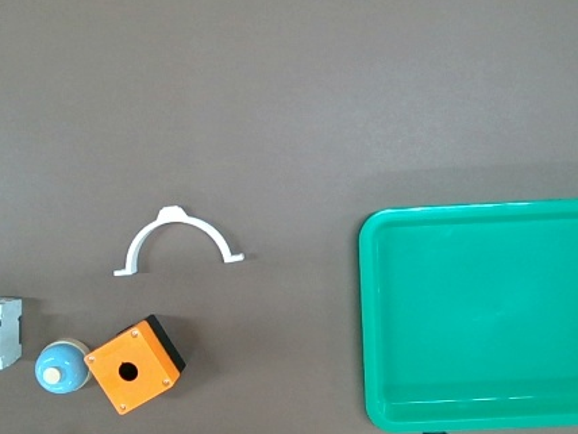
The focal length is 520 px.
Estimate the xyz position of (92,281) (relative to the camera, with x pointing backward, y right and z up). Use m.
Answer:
(-0.625, -0.234, -0.078)

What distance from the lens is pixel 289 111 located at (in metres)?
0.600

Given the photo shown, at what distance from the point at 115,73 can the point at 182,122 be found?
3.68 inches

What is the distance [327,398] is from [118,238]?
314mm

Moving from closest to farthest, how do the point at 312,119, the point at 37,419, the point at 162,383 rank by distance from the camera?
the point at 162,383
the point at 312,119
the point at 37,419

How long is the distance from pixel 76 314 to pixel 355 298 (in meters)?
0.337

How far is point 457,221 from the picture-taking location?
59.5cm

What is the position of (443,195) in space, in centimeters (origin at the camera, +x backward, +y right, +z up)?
(-59.7, 17.7, 2.4)

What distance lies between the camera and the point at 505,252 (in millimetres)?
596

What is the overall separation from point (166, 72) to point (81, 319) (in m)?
0.309

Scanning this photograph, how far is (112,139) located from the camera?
0.613 m

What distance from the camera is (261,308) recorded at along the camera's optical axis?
0.617 metres

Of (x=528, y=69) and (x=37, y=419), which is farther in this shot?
(x=37, y=419)

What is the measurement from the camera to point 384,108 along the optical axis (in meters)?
0.595

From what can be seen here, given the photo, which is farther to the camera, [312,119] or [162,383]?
[312,119]

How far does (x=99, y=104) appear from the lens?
0.611m

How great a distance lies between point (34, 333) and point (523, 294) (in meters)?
0.587

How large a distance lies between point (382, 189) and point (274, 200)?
125 mm

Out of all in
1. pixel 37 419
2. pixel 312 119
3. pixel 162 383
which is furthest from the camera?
pixel 37 419

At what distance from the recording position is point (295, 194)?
23.87 inches

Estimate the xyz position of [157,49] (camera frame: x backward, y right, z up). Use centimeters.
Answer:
(-60.4, -14.7, 18.7)

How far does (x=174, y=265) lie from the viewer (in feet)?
2.029

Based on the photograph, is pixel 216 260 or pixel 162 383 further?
pixel 216 260
